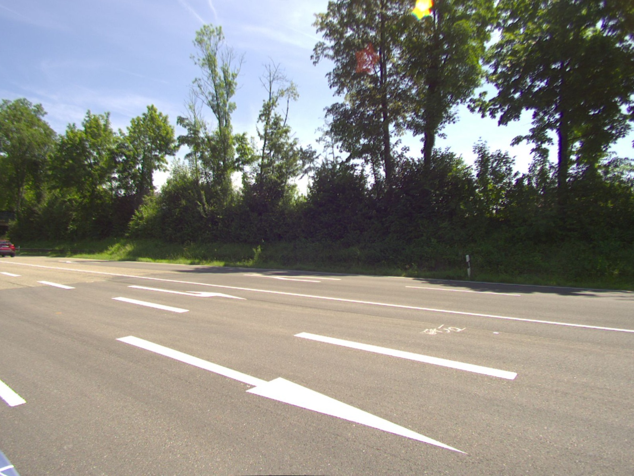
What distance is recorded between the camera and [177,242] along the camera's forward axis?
3221 cm

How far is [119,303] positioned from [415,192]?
52.9 feet

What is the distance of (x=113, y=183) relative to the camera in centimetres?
3849

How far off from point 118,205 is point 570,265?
38.1 metres

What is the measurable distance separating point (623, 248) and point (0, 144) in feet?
223

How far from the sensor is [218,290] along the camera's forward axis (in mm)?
11170

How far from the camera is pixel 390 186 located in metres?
22.4

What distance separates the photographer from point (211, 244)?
29019 millimetres

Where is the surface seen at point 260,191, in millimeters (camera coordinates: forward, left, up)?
(27198, 3956, 3108)

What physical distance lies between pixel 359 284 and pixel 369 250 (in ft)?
29.5

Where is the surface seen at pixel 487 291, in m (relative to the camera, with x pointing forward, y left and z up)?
(11.35, -4.70, -1.43)

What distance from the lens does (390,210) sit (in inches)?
874

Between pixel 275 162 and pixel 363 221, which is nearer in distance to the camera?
pixel 363 221

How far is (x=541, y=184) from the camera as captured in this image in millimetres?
19512

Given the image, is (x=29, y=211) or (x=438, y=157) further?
(x=29, y=211)

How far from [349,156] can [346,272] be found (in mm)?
6921

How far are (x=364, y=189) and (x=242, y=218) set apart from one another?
9097 mm

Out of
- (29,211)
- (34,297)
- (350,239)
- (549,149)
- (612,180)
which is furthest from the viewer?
(29,211)

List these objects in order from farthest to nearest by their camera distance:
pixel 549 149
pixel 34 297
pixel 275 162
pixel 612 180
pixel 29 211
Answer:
pixel 29 211 → pixel 275 162 → pixel 549 149 → pixel 612 180 → pixel 34 297

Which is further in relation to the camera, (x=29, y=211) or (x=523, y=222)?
(x=29, y=211)

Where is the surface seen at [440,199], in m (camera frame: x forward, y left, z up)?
(20.47, -6.16, 1.89)

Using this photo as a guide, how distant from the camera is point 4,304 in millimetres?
8896

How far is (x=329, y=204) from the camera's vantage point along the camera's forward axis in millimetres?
24613
